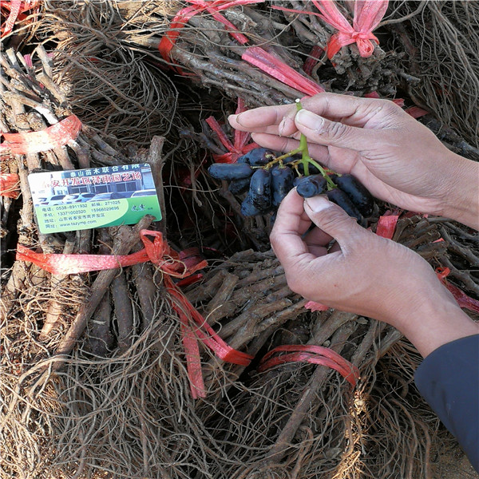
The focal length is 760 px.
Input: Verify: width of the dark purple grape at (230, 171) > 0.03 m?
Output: No.
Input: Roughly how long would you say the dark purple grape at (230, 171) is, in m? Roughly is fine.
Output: Approximately 0.03 m.
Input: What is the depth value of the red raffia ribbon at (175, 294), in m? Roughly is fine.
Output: Approximately 0.62 m.
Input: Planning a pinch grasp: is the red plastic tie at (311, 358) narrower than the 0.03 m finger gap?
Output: Yes.
